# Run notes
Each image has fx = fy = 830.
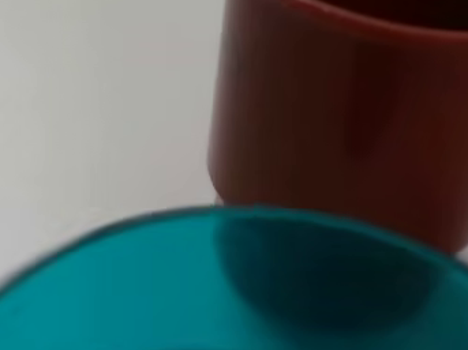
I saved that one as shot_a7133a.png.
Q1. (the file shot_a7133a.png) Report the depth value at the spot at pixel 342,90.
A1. Somewhere near 0.174 m.

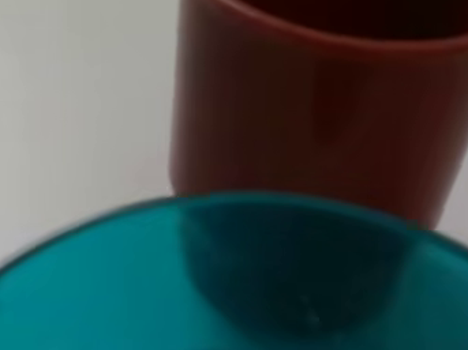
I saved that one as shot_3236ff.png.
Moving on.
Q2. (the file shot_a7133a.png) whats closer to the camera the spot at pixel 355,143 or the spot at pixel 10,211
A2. The spot at pixel 355,143 is closest.

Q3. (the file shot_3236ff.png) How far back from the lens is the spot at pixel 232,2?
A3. Estimated at 0.171 m.

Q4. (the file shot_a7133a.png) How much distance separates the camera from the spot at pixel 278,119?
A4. Somewhere near 0.188 m.

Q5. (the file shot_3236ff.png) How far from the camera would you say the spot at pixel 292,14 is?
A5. Roughly 0.244 m.

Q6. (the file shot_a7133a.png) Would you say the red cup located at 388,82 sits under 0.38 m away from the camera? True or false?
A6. true

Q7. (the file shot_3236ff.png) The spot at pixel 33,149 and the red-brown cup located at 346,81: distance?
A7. approx 0.134 m

